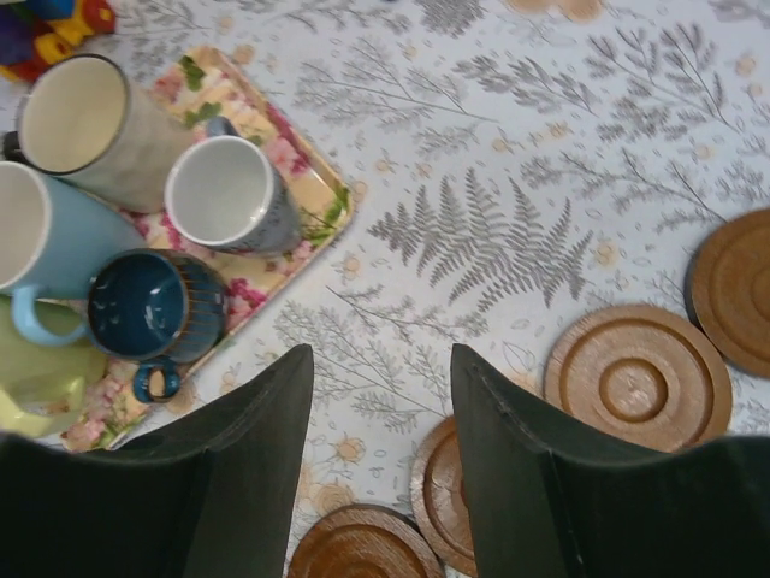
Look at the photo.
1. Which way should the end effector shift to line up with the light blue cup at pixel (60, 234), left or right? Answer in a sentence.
Pretty sure it's left.
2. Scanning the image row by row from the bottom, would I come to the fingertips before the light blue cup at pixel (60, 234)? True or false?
True.
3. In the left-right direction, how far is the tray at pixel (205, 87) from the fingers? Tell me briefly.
Around 15.4 cm to the left.
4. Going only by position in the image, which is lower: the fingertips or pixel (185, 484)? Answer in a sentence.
Pixel (185, 484) is lower in the image.
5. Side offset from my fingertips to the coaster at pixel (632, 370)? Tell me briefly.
Looks like 16.0 cm to the right.
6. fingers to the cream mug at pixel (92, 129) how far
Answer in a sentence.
The cream mug at pixel (92, 129) is 30.6 cm away.
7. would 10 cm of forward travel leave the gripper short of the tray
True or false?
true
